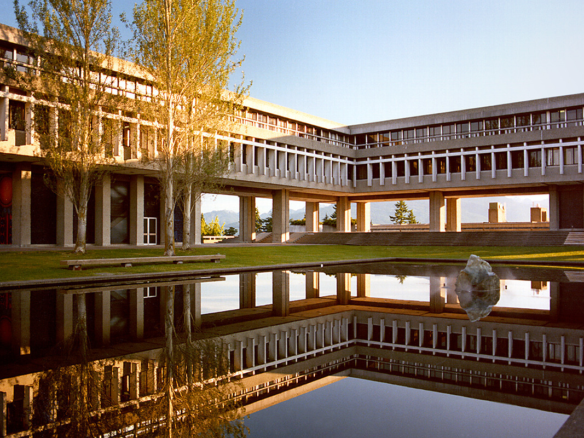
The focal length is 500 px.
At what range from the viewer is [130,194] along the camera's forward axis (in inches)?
1530

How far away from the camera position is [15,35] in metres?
30.5

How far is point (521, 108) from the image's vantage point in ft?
160

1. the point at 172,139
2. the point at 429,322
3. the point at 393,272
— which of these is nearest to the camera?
the point at 429,322

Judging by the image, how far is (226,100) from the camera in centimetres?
2714

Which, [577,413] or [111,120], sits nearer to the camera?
[577,413]

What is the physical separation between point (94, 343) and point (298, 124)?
158 ft

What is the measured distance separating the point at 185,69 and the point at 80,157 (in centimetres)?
682

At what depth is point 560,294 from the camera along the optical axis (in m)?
13.6

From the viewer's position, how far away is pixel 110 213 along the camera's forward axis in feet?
123

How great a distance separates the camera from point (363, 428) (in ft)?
14.2

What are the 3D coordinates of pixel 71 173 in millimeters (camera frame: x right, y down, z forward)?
(-10927, -2268, 24848)

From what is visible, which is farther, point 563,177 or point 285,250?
point 563,177

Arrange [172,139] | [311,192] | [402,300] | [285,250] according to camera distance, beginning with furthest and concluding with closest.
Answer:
[311,192] → [285,250] → [172,139] → [402,300]

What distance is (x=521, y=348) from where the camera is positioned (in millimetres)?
7273

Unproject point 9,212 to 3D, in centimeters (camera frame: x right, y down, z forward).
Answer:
(-1867, -45, 3313)

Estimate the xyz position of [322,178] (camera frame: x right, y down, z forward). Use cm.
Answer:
(327, -434, 5293)

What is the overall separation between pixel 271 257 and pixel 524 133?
105ft

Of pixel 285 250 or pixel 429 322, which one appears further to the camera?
pixel 285 250

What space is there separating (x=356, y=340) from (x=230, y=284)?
857 centimetres

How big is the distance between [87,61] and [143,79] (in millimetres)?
10025

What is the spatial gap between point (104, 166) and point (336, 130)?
33.4m

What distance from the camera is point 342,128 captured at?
5928 centimetres
